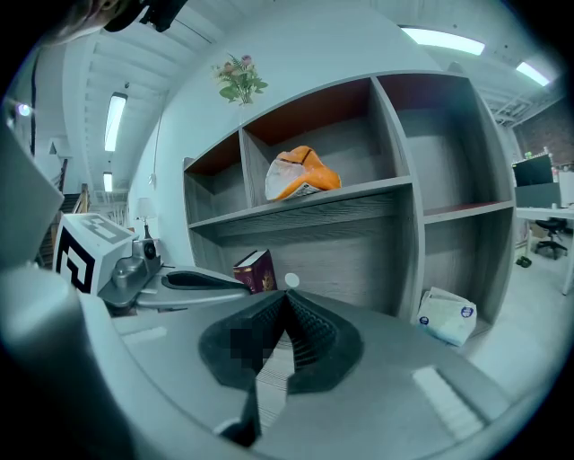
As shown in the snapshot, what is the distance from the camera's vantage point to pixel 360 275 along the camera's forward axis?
1.045 ft

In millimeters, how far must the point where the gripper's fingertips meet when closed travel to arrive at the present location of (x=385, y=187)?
211

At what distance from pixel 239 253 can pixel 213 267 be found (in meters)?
0.129

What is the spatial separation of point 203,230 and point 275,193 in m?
0.400

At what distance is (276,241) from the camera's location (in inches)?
16.21

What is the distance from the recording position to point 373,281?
0.999ft

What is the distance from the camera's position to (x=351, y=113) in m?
0.263

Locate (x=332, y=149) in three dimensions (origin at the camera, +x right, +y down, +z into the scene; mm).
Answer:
(118, -204, 321)

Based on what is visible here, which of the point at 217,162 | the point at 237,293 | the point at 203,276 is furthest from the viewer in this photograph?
the point at 217,162

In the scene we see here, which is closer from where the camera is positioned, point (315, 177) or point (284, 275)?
point (315, 177)

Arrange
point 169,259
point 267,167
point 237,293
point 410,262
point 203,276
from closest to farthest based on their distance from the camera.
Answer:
point 237,293 < point 203,276 < point 410,262 < point 267,167 < point 169,259

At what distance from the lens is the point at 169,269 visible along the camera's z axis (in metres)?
0.124

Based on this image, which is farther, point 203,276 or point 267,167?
point 267,167

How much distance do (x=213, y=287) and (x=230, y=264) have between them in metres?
0.440

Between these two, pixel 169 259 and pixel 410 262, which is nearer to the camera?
pixel 410 262

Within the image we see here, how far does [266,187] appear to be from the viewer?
225mm

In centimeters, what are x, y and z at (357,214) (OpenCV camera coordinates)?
(16.8, -2.9, 30.4)

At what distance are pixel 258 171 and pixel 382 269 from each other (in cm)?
40.3

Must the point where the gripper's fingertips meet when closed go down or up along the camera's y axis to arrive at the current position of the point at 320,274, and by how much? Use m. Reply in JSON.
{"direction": "down", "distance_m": 0.083}

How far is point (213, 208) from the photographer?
51.8cm

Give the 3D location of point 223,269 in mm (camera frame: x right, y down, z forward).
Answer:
(-271, 181, 530)

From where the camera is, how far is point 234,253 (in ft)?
1.633

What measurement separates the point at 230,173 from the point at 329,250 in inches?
17.30

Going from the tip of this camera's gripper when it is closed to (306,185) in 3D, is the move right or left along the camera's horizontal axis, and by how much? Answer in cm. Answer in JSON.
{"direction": "right", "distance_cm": 3.6}

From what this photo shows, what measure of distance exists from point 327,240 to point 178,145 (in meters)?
1.050

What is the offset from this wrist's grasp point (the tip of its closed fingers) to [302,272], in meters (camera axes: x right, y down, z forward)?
(0.052, 0.085, 0.283)

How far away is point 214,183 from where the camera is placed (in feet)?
1.692
